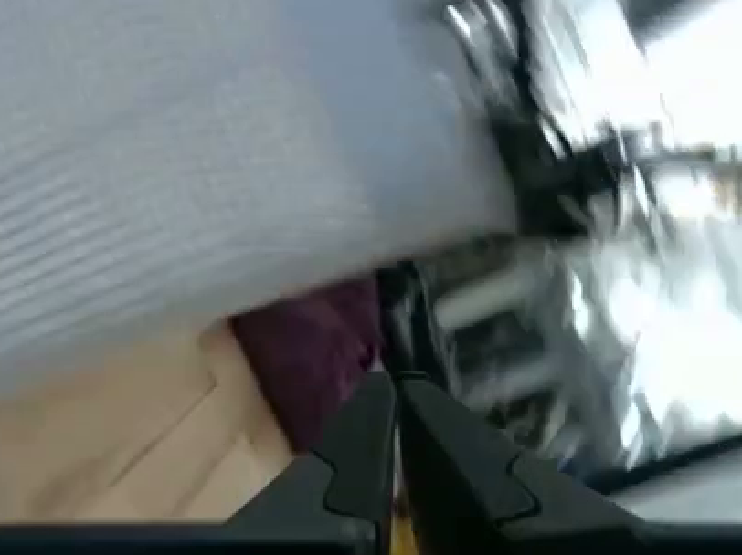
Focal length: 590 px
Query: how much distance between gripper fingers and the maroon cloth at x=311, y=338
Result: 44.2 centimeters
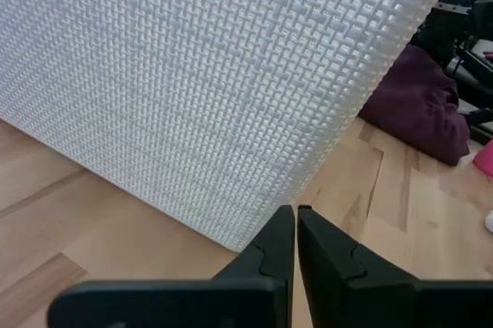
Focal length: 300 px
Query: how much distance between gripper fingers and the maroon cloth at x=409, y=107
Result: 42.2 centimeters
